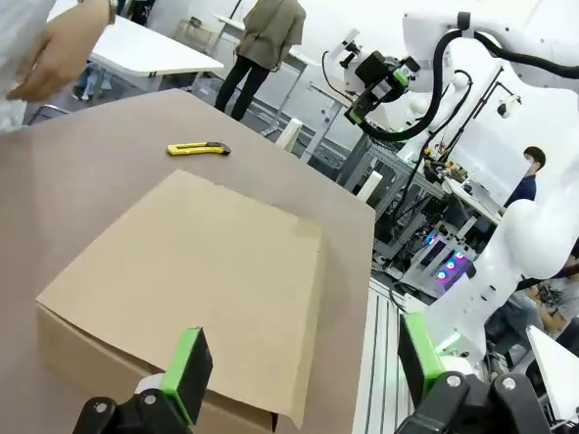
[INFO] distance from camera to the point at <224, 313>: 0.26 metres
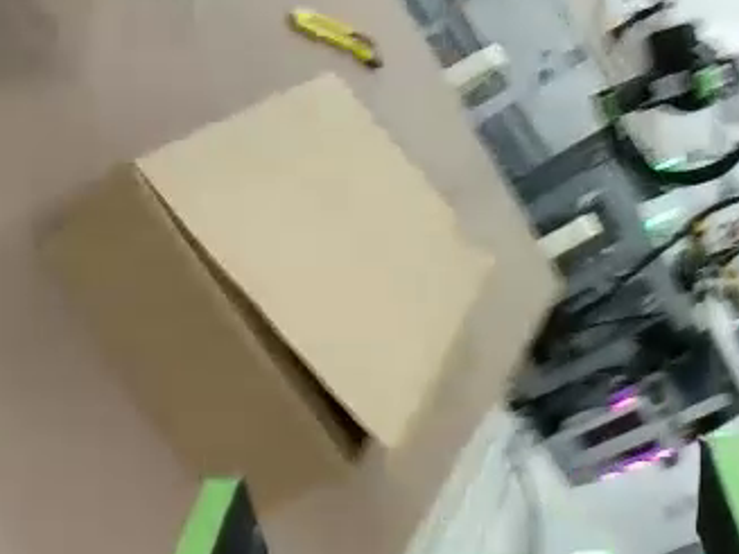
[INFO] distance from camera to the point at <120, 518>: 0.37 metres
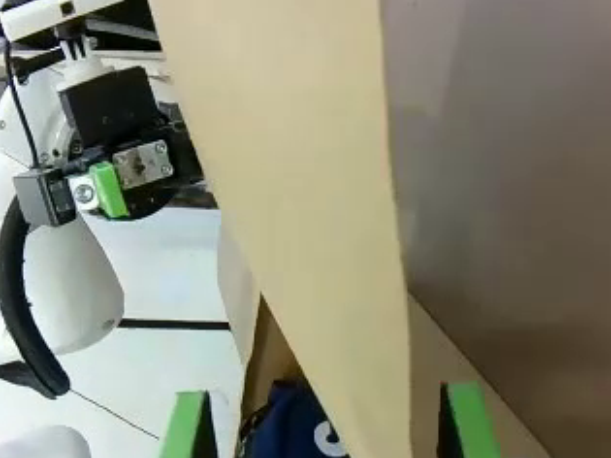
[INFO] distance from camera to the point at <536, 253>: 0.28 metres
